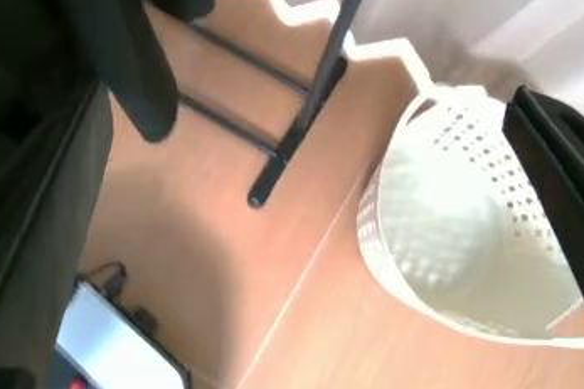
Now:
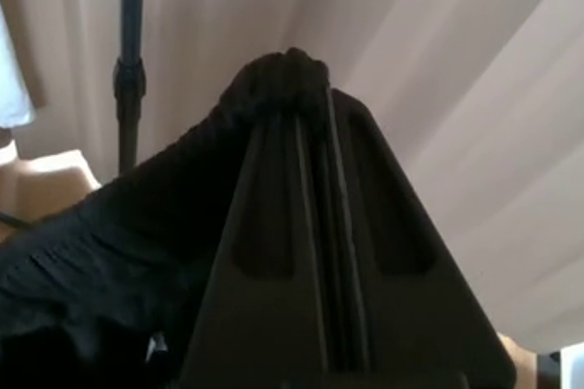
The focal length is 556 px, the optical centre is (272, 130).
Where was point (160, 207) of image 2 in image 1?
moved
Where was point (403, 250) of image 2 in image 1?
on the gripper
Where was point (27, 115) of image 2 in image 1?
out of view
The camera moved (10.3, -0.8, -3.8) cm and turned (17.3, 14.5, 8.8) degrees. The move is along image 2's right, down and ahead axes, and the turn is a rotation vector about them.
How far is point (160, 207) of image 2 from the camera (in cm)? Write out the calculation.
In image 1: it moved, so can't triangulate
Depth by eye ≈ 14.8 cm
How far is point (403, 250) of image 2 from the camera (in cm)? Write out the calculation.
In image 1: it moves with the camera, so can't triangulate
Depth by eye ≈ 9.1 cm
